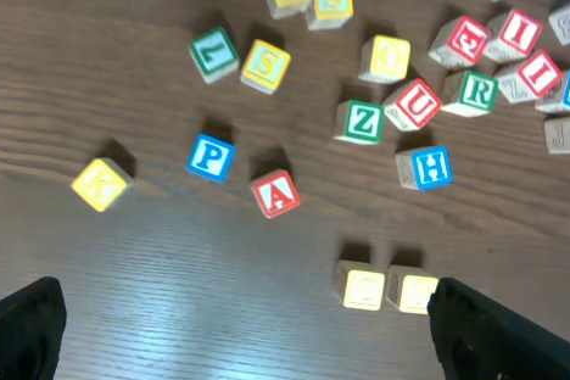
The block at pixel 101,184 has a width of 34 millimeters.
